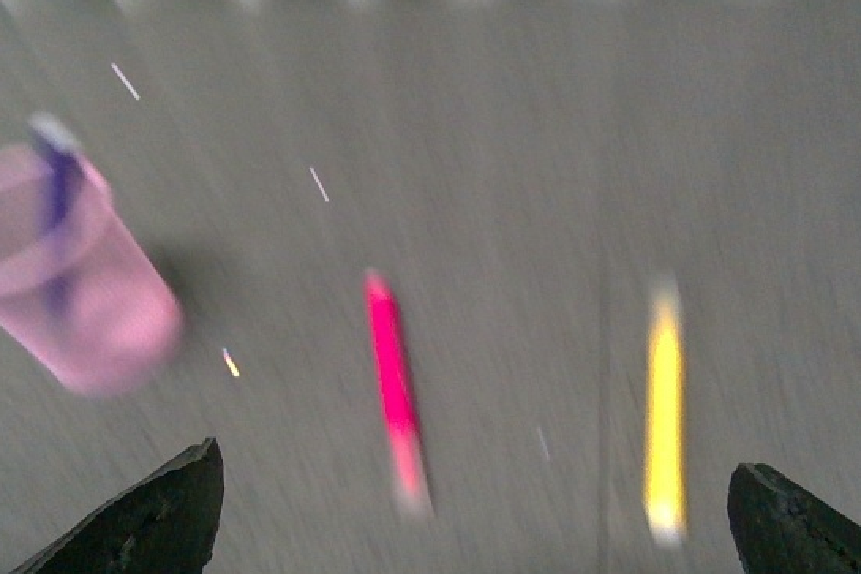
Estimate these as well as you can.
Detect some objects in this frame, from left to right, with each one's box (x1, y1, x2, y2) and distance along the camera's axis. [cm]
1. pink marker: [365, 270, 433, 515]; 28.1 cm
2. yellow marker: [645, 281, 687, 546]; 25.9 cm

